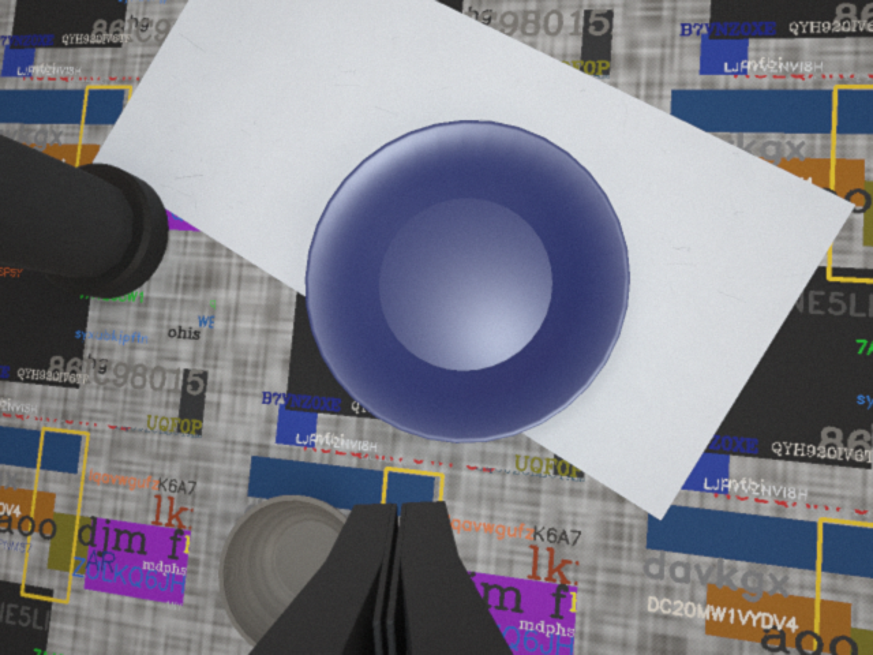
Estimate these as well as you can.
(1) Give the vertical distance between the gripper's pointing direction and the plate at (x=467, y=281) in the hand-mounted camera view. Answer in a sentence.
Solution: In the end effector frame, the vertical misalignment between the approach axis and the plate at (x=467, y=281) is 2.5 cm up.
(2) Could you tell me how far to the left or right the bowl at (x=273, y=558) is from the fingers? Answer in a sentence.
Solution: For the fingers to line up with the bowl at (x=273, y=558), the hand should shift 9.6 cm left.
(3) gripper to point (x=169, y=19) move?? left right up down fwd back
Answer in a sentence.
Solution: For the tool tip to get to point (x=169, y=19), move it 18.4 cm left, 20.1 cm up and 31.6 cm forward.
(4) Is 41 cm more than the distance from the fingertips to point (x=329, y=378)? Reply YES or NO.
Solution: YES
(5) Where's the plate at (x=467, y=281) relative to the claw, left or right? Answer in a sentence.
Solution: In this image, the plate at (x=467, y=281) sits on the gripper's right.
(6) how far forward along the tool axis is the plate at (x=467, y=281) relative to the finger tips
Answer in a sentence.
Solution: The gripper's remaining advance to be level with the plate at (x=467, y=281) is 22.8 cm.
(7) In the tool frame, where vertically is the bowl at (x=273, y=558) compared with the gripper's line of pointing? Answer in a sentence.
Solution: The gripper-frame vertical offset from the gripper line to the bowl at (x=273, y=558) comes out to 14.5 cm down.
(8) What's the remaining forward stroke to the bowl at (x=273, y=558)? Answer in a sentence.
Solution: The bowl at (x=273, y=558) lies ahead of the gripper tips, along the gripper axis, by 19.7 cm.
